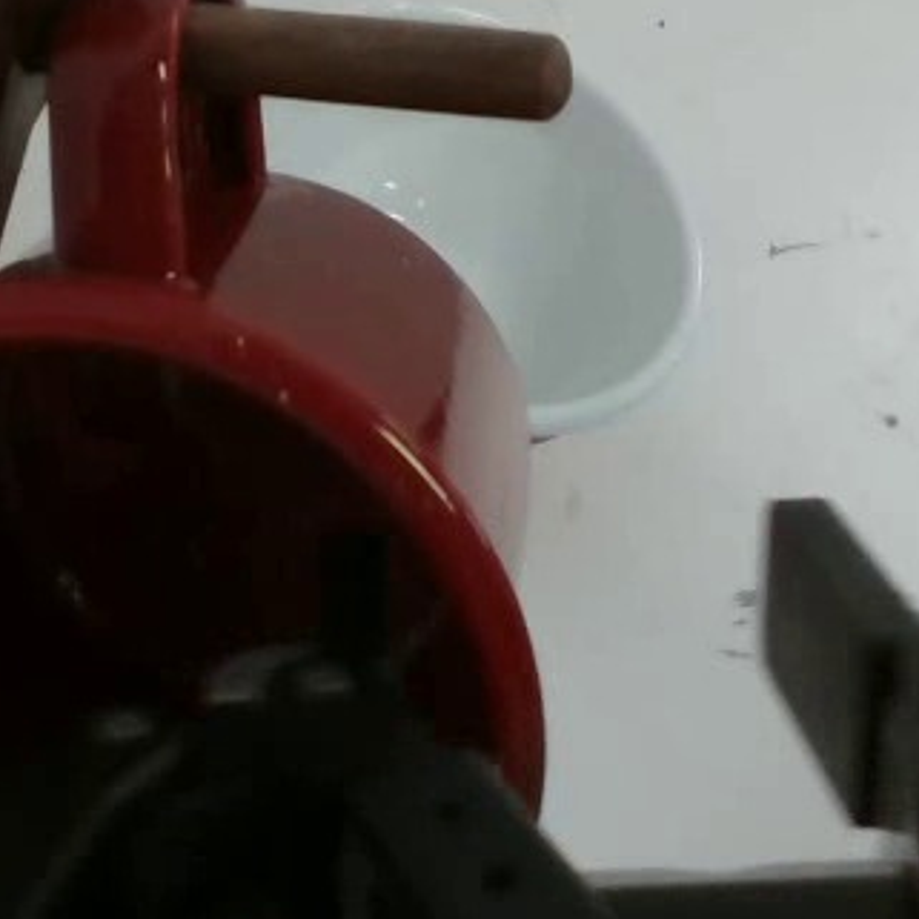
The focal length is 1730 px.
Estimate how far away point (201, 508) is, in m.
0.243
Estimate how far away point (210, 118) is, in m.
0.198
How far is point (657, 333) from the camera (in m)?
0.485
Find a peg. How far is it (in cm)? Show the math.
Location: (373, 61)
Opposite edges: (185, 44), (570, 79)
Size in the image = sqrt((570 - 185)^2 + (79 - 44)^2) = 387 px
Actual size: about 4.1 cm
Depth = focal length * actual size / size in the image = 1730 * 4.1 / 387 = 18.3 cm
